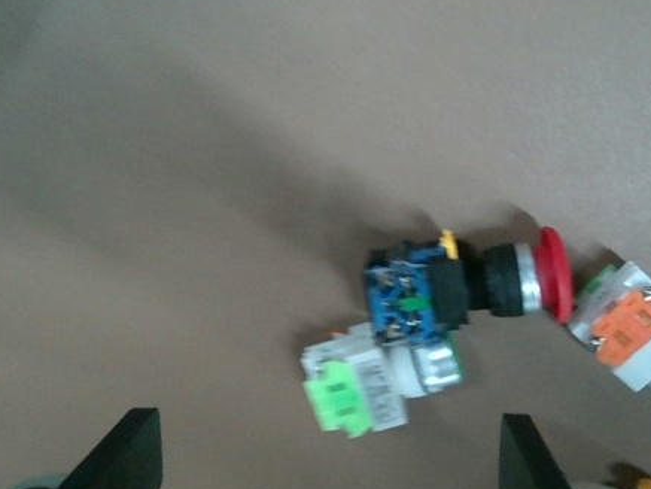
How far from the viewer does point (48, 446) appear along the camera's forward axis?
0.294m

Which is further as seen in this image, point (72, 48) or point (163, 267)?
point (163, 267)

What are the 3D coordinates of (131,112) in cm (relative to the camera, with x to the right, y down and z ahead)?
(-7.9, -5.4, 24.0)

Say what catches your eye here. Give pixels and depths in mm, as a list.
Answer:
- green button [361,386]: 235 mm
- red-capped switch [475,288]: 218 mm

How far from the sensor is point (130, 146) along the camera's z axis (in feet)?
0.802

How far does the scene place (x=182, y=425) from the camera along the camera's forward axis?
0.283 m

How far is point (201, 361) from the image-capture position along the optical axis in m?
0.271

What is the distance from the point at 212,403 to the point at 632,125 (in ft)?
0.724

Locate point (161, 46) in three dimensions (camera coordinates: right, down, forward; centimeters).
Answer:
(-6.5, -7.8, 23.1)

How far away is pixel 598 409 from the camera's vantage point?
25.7 centimetres

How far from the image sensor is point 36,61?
0.238m

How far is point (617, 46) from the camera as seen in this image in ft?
0.692

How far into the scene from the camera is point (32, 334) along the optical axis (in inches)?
10.88

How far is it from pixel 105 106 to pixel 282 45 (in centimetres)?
7.8

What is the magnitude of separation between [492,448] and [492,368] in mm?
42

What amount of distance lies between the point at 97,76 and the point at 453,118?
0.144 metres

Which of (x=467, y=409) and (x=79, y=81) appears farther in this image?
(x=467, y=409)

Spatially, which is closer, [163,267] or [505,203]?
[505,203]
